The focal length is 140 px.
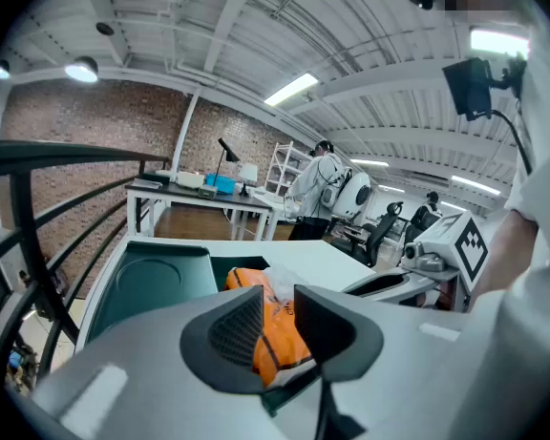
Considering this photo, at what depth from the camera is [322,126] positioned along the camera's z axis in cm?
344.1

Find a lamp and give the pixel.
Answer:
[229,151]

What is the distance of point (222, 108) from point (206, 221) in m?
2.414

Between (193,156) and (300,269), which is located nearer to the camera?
(300,269)

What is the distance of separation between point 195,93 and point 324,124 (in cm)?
317.4

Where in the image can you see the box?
(271, 338)

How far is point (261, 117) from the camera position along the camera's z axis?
2.937 m

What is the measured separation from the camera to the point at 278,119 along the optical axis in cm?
313.6

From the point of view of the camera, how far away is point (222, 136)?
272.1 cm

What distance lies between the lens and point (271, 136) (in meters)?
3.249

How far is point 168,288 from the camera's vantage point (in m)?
0.143

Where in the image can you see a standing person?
(315, 196)

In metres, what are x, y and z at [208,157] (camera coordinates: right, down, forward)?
(-1.405, -1.298, 2.750)

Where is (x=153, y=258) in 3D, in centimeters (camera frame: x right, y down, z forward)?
(-17.7, 5.7, 17.3)

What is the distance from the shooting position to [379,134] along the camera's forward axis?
8.043 ft

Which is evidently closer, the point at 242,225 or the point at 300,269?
the point at 300,269

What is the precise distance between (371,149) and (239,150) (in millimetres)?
3848

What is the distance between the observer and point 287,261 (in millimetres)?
485

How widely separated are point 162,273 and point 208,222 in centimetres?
259.6

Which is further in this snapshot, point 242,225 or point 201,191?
point 242,225
